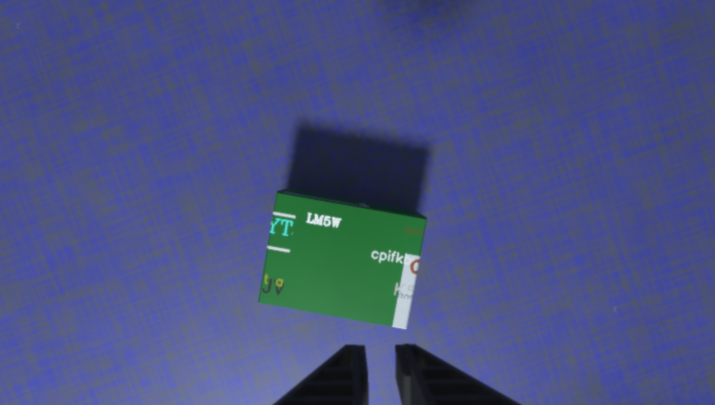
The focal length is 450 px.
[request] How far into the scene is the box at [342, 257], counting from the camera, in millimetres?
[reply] 227 millimetres
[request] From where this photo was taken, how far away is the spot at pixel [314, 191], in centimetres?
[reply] 26.2 centimetres
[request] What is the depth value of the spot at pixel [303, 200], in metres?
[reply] 0.225 metres
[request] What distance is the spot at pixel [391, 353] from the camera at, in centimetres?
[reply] 27.0 centimetres
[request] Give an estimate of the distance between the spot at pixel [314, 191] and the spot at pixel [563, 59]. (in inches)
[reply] 6.3 inches
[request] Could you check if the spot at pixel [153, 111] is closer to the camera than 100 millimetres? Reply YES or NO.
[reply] NO
